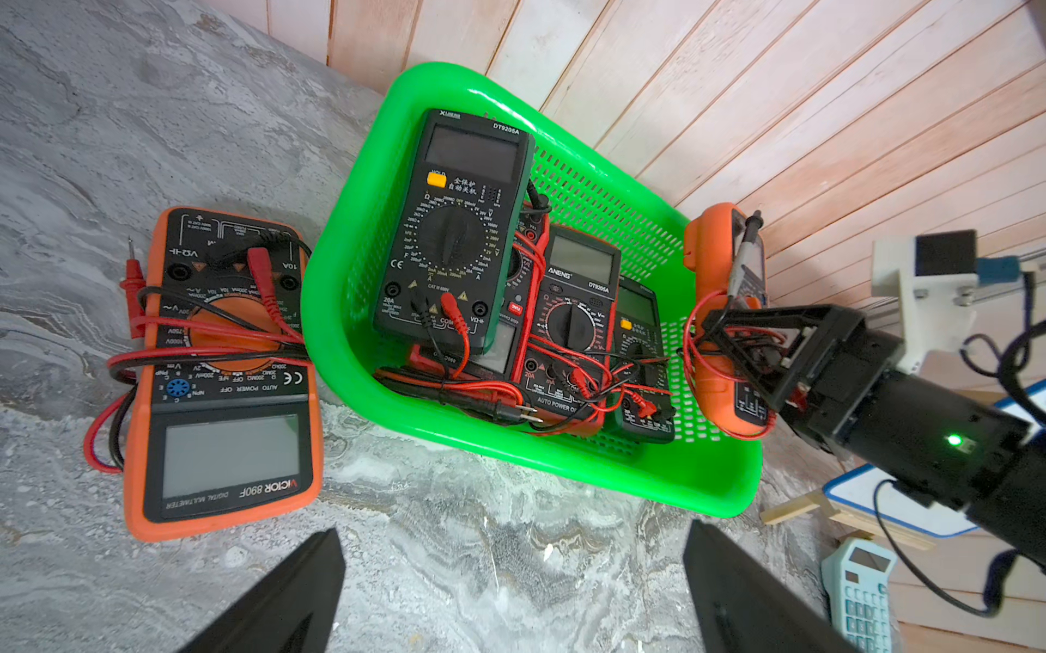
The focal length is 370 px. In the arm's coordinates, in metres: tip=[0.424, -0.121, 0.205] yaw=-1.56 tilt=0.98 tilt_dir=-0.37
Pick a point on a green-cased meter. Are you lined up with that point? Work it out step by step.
Green-cased meter: pixel (452, 226)
Spot straight below the gripper: (376, 519)
Offset right in the image ≈ 0.007 m
Offset up in the image ≈ 0.165 m
Image right, in the arm's axes = (cos(yaw), sin(yaw)) = (cos(-1.56), sin(-1.56)) = (0.011, -1.000)
Image up, in the arm's axes = (-sin(yaw), cos(yaw)) = (1.000, 0.011)
Move = offset right × image right + offset up × image up = 0.007 × (0.011, -1.000) + 0.165 × (1.000, 0.011) = (0.165, -0.005) m
Target = tip + move = (0.424, -0.121) + (0.165, -0.005) = (0.589, -0.126) m
Distance to move = √(0.165² + (-0.005)²) = 0.165 m
Lined up (within 0.02 m)? 0.165 ≥ 0.02, so no
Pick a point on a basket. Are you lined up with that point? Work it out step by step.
Basket: pixel (565, 469)
Spot straight below the gripper: (376, 519)
Offset right in the image ≈ 0.086 m
Offset up in the image ≈ 0.026 m
Image right, in the arm's axes = (cos(yaw), sin(yaw)) = (cos(-1.56), sin(-1.56)) = (0.011, -1.000)
Image up, in the arm's axes = (-sin(yaw), cos(yaw)) = (1.000, 0.011)
Move = offset right × image right + offset up × image up = 0.086 × (0.011, -1.000) + 0.026 × (1.000, 0.011) = (0.027, -0.086) m
Target = tip + move = (0.424, -0.121) + (0.027, -0.086) = (0.451, -0.207) m
Distance to move = √(0.027² + (-0.086)²) = 0.090 m
Lined up (within 0.02 m)? 0.090 ≥ 0.02, so no
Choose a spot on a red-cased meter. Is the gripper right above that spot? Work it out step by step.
Red-cased meter: pixel (571, 316)
Spot straight below the gripper: (376, 519)
Offset right in the image ≈ 0.134 m
Offset up in the image ≈ 0.152 m
Image right, in the arm's axes = (cos(yaw), sin(yaw)) = (cos(-1.56), sin(-1.56)) = (0.011, -1.000)
Image up, in the arm's axes = (-sin(yaw), cos(yaw)) = (1.000, 0.011)
Move = offset right × image right + offset up × image up = 0.134 × (0.011, -1.000) + 0.152 × (1.000, 0.011) = (0.153, -0.132) m
Target = tip + move = (0.424, -0.121) + (0.153, -0.132) = (0.577, -0.253) m
Distance to move = √(0.153² + (-0.132)²) = 0.202 m
Lined up (within 0.02 m)? 0.202 ≥ 0.02, so no
